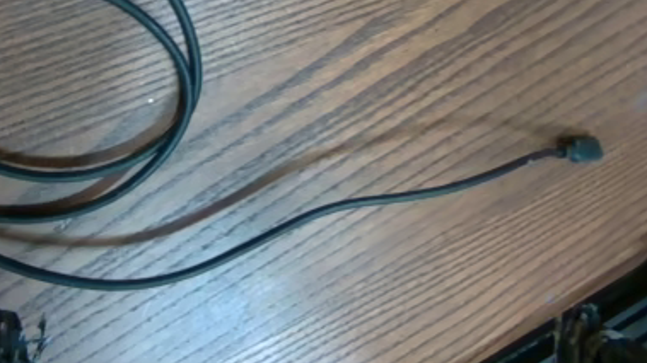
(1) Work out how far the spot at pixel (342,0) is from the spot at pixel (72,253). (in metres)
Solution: ~0.141 meters
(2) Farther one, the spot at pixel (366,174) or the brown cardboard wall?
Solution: I can't see the brown cardboard wall here.
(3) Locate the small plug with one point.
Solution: (581,150)
